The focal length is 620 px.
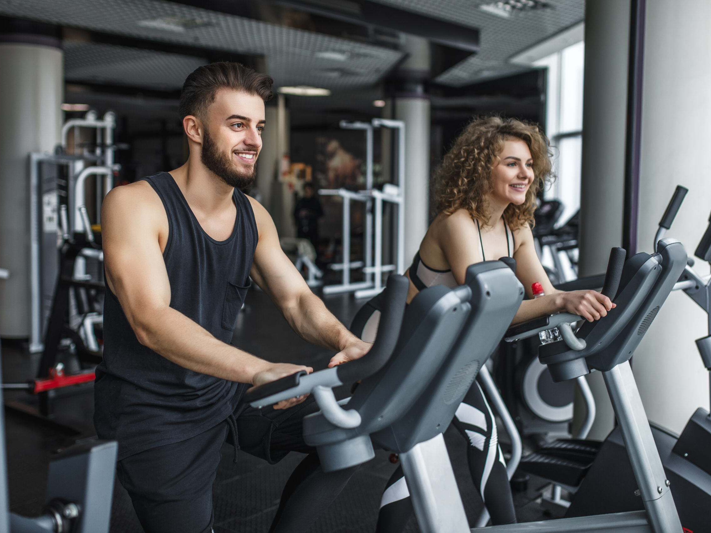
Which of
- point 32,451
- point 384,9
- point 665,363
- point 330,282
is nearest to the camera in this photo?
point 665,363

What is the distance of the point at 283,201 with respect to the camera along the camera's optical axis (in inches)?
395

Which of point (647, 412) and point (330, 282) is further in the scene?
point (330, 282)

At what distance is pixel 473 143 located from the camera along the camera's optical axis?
2.08 meters

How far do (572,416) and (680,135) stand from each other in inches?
55.7

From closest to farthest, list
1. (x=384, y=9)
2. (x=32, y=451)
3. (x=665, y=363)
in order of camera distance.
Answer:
1. (x=665, y=363)
2. (x=32, y=451)
3. (x=384, y=9)

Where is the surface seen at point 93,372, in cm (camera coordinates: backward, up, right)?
(-356, -61, -149)

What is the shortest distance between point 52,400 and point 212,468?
8.13 feet

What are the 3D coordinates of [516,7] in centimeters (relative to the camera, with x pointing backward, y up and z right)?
(-547, 229, 142)

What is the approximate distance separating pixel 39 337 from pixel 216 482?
309cm

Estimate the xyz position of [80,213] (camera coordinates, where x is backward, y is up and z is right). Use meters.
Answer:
(-4.45, 0.38, -1.96)

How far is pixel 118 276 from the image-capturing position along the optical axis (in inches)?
52.0

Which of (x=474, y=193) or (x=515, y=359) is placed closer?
(x=474, y=193)

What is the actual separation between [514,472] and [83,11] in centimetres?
506

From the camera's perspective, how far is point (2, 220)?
5.11m

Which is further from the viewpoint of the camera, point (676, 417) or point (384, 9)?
point (384, 9)

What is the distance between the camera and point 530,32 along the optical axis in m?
6.41

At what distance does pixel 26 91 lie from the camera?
502 centimetres

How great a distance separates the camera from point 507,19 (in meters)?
5.91

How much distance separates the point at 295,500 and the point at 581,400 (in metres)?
1.61

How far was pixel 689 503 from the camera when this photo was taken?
70.1 inches

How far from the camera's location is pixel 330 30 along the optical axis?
5.69m

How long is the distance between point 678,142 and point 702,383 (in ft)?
3.08
